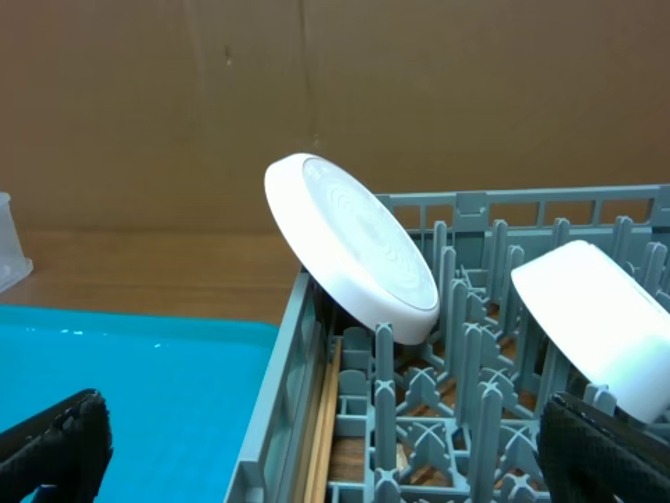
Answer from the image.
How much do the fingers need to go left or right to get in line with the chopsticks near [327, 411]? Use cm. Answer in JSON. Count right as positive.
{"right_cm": 0.2}

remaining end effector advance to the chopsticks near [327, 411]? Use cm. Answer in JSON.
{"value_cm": 15.7}

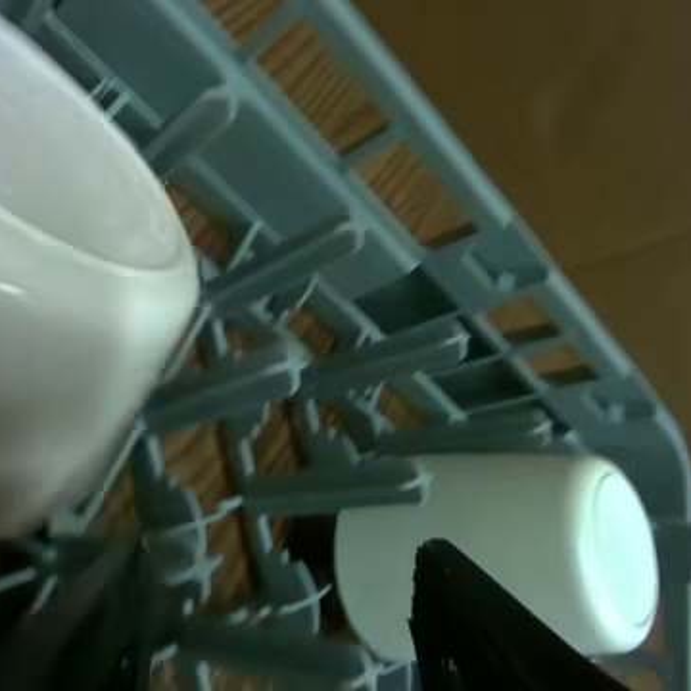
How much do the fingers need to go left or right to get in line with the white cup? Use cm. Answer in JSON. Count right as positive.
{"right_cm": 7.1}

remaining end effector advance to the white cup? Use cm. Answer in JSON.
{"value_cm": 7.5}

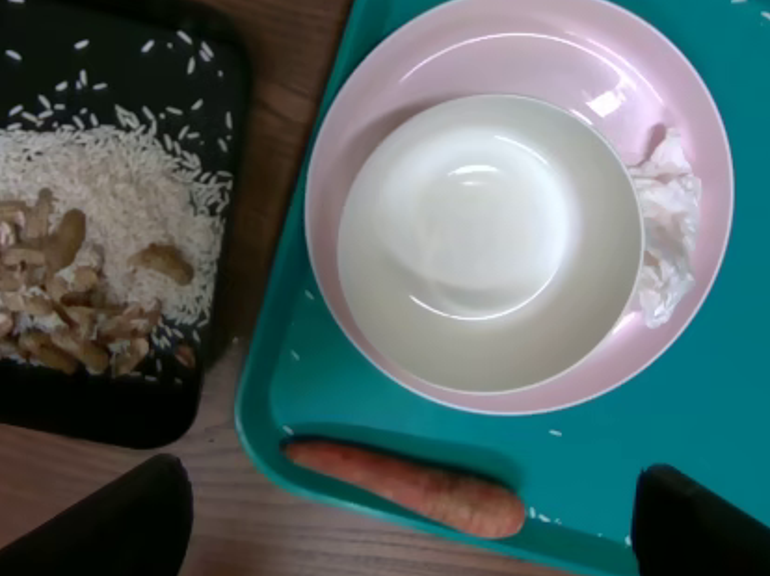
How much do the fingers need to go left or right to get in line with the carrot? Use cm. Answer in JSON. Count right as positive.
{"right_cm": -0.5}

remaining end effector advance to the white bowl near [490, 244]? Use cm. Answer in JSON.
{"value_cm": 18.7}

